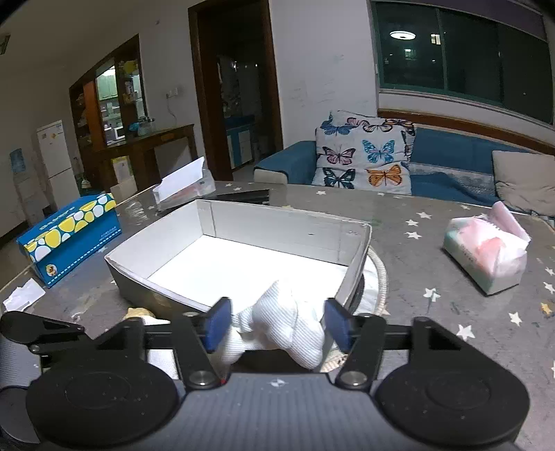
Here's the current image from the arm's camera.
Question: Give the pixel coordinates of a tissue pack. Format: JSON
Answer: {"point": [486, 253]}

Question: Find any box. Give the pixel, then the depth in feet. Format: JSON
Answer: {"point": [242, 256], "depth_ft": 1.2}

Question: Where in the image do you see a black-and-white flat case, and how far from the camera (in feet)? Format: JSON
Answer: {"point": null, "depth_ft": null}

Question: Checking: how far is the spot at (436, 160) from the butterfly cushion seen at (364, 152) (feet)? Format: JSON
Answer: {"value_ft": 1.9}

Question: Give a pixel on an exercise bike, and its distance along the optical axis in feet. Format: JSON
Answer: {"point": null, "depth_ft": null}

